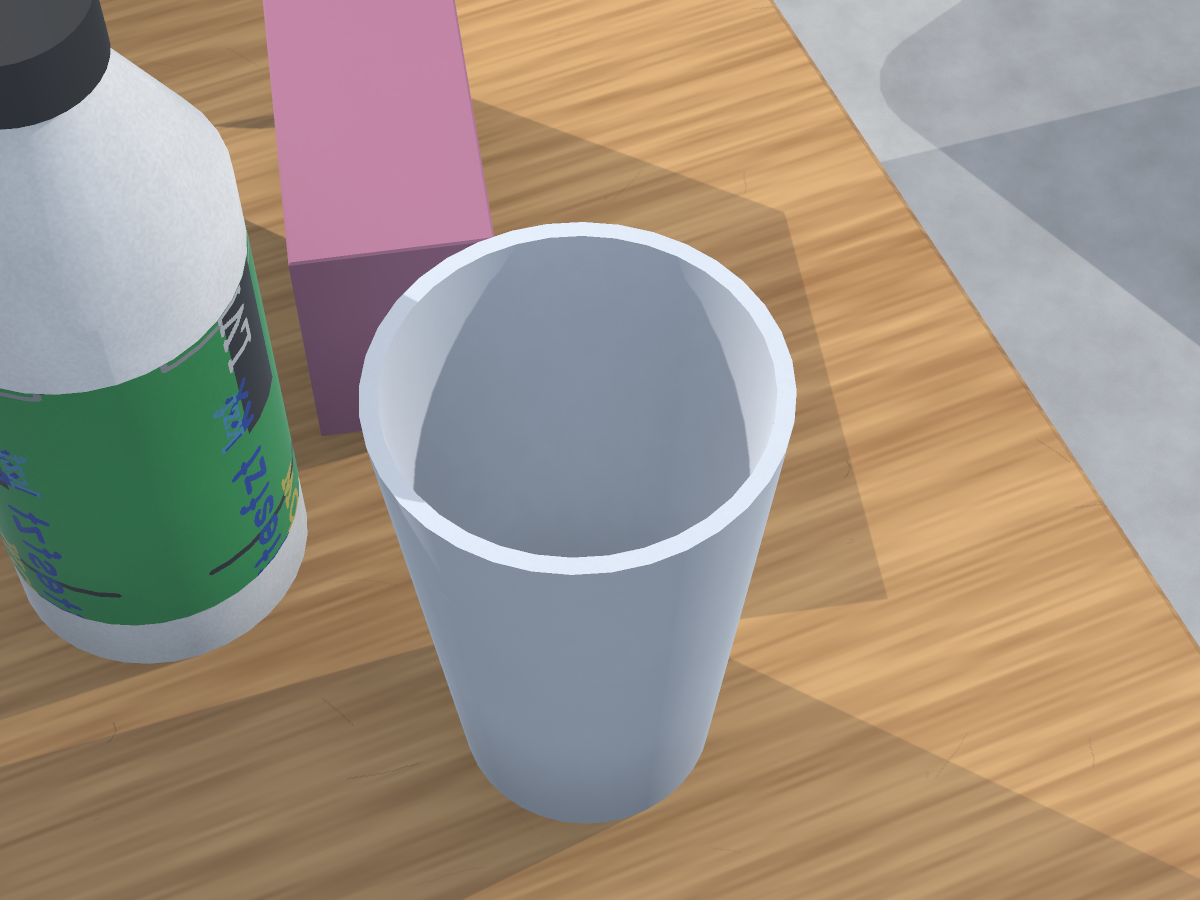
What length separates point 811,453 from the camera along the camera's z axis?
47.0 cm

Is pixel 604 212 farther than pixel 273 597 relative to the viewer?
Yes

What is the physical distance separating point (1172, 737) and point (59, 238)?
22.9cm

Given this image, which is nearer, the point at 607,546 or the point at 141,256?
the point at 141,256

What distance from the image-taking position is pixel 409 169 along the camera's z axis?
0.44 meters

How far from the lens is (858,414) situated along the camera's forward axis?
0.47m

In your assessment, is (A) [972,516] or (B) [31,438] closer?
(B) [31,438]

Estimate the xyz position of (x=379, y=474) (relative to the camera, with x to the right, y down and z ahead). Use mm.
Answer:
(-34, 4, 340)

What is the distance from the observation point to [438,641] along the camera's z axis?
0.38 meters

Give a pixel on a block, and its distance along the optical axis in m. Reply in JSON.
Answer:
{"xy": [368, 170], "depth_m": 0.440}

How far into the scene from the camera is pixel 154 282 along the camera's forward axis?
0.36 m

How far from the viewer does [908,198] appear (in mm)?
1658

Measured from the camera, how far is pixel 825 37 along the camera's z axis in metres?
1.75

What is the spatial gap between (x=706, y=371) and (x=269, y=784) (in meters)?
0.12

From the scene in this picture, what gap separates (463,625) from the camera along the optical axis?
1.180 ft

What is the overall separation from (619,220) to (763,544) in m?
0.09

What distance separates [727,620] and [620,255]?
0.06 metres

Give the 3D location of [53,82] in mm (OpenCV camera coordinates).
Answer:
(-82, -55, 334)
